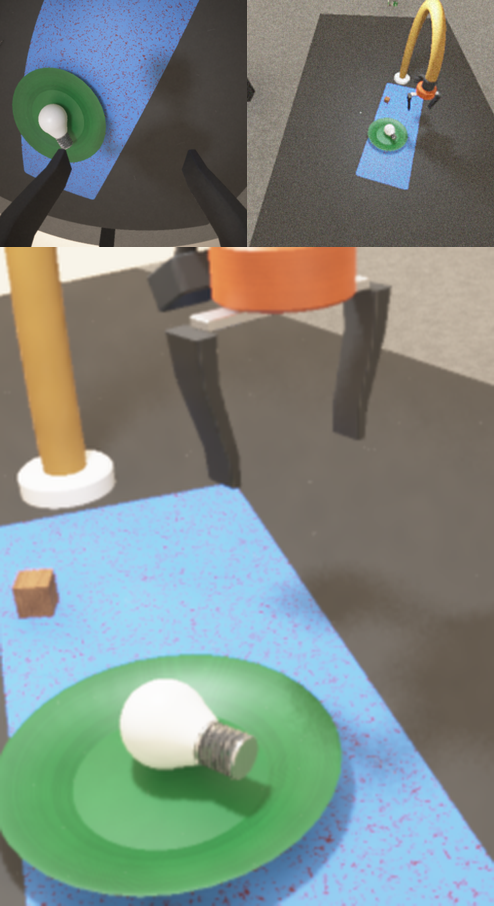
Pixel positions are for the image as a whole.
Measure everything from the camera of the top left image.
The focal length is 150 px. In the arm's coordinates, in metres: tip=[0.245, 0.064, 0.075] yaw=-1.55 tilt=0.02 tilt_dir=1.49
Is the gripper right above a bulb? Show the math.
Bulb: pixel (55, 124)
Spot straight below the gripper: (129, 97)
Offset right in the picture ≈ -0.112 m
Offset up in the picture ≈ -0.026 m
Picture right, in the arm's axes = (cos(yaw), sin(yaw)) = (cos(-1.55), sin(-1.55)) = (0.021, -1.000)
Picture up, in the arm's axes = (-sin(yaw), cos(yaw)) = (1.000, 0.021)
Move = offset right × picture right + offset up × picture up = -0.112 × (0.021, -1.000) + (-0.026) × (1.000, 0.021) = (-0.028, 0.111) m
Target = tip + move = (0.245, 0.064) + (-0.028, 0.111) = (0.217, 0.175) m
Distance to move = √((-0.028)² + 0.111²) = 0.114 m
Lined up (within 0.02 m)? 0.114 ≥ 0.02, so no
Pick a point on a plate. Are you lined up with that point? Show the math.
Plate: pixel (75, 106)
Spot straight below the gripper: (129, 97)
Offset right in the picture ≈ -0.091 m
Offset up in the picture ≈ -0.015 m
Picture right, in the arm's axes = (cos(yaw), sin(yaw)) = (cos(-1.55), sin(-1.55)) = (0.021, -1.000)
Picture up, in the arm's axes = (-sin(yaw), cos(yaw)) = (1.000, 0.021)
Move = offset right × picture right + offset up × picture up = -0.091 × (0.021, -1.000) + (-0.015) × (1.000, 0.021) = (-0.017, 0.091) m
Target = tip + move = (0.245, 0.064) + (-0.017, 0.091) = (0.228, 0.155) m
Distance to move = √((-0.017)² + 0.091²) = 0.093 m
Lined up (within 0.02 m)? 0.093 ≥ 0.02, so no
